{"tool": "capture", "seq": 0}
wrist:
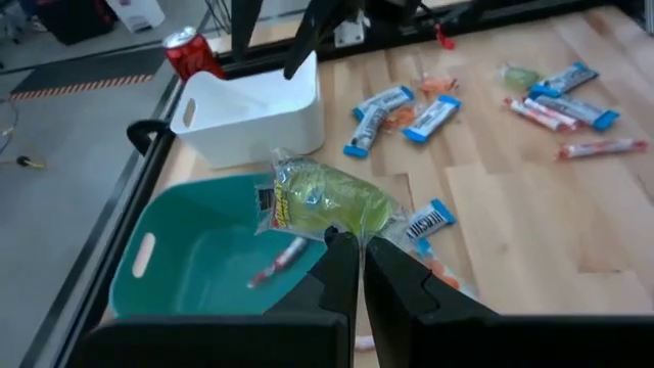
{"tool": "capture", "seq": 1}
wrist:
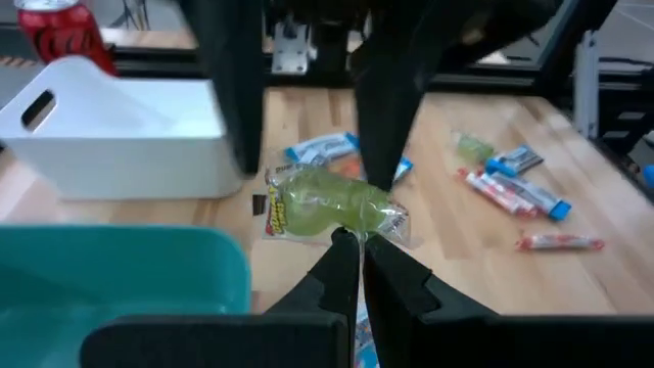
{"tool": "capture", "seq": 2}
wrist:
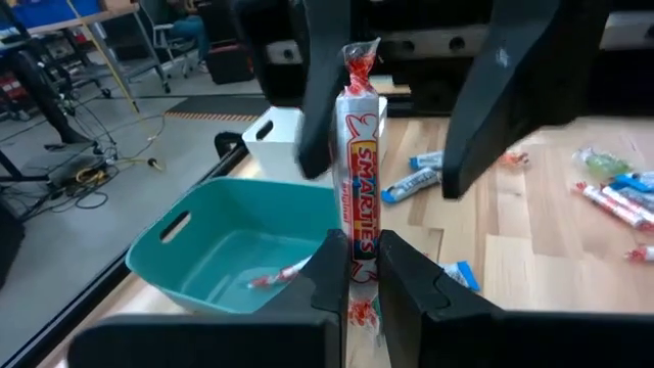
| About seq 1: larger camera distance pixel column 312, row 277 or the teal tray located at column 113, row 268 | The teal tray located at column 113, row 268 |
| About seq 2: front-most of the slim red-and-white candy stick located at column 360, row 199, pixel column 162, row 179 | The slim red-and-white candy stick located at column 360, row 199 |
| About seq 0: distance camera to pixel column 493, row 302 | 294 millimetres |
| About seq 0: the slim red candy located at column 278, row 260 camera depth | 347 millimetres |
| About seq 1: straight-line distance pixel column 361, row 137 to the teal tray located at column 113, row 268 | 198 millimetres |
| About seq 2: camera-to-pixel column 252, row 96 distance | 3397 millimetres |
